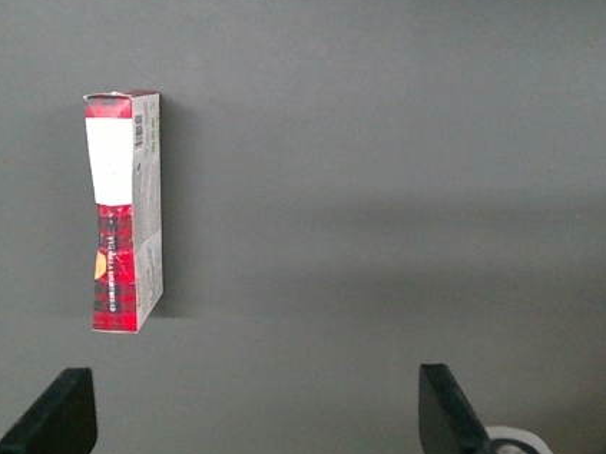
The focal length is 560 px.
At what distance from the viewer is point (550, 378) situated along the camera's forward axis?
0.606m

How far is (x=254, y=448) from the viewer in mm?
620

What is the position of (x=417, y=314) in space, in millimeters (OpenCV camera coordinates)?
(118, 90, 583)

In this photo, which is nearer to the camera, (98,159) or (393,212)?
(98,159)

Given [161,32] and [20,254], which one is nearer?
[161,32]

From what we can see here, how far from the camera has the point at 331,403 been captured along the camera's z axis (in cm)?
60.7

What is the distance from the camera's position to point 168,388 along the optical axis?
0.599m

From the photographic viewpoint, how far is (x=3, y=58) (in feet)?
1.659

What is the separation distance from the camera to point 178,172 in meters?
0.541

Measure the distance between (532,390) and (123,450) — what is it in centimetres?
44.8

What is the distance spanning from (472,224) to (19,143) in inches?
17.77

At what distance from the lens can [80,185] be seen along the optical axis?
541mm

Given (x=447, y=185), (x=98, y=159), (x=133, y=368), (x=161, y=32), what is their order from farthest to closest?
(x=133, y=368) > (x=447, y=185) > (x=161, y=32) > (x=98, y=159)

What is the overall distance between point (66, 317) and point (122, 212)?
0.189 meters

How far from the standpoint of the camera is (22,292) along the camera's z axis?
1.859ft

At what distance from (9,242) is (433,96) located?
443 millimetres

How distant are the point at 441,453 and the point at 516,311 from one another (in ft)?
1.662

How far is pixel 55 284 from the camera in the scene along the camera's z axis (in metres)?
0.566

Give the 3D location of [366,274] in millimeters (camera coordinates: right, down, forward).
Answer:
(64, 47, 571)

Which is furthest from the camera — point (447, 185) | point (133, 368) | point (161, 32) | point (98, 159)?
point (133, 368)

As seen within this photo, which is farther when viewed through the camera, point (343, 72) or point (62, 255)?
point (62, 255)

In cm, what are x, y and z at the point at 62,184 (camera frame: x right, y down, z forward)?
(-23.6, -4.2, 53.9)

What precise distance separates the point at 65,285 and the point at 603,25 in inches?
23.01
